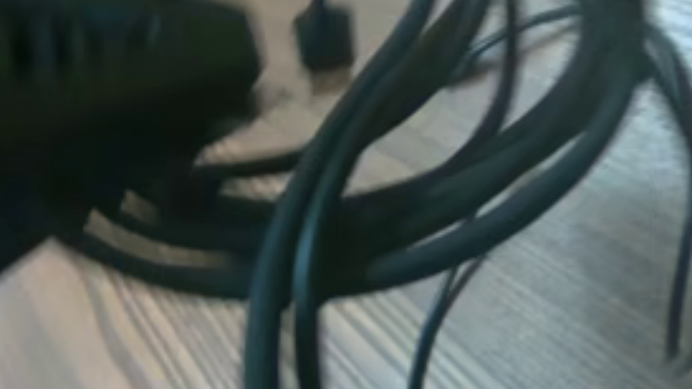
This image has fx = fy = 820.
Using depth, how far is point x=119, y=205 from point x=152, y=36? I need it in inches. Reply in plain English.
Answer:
Around 1.0 inches, point to point.
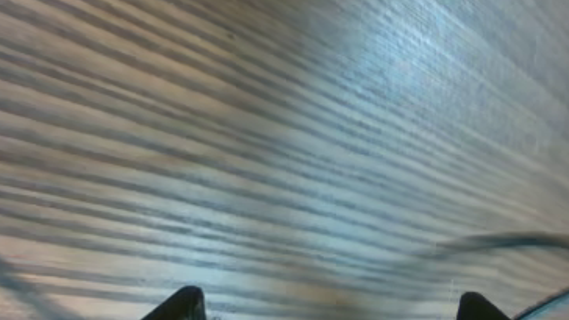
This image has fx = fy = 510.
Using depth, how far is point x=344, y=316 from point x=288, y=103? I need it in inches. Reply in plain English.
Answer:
Around 5.6 inches, point to point.
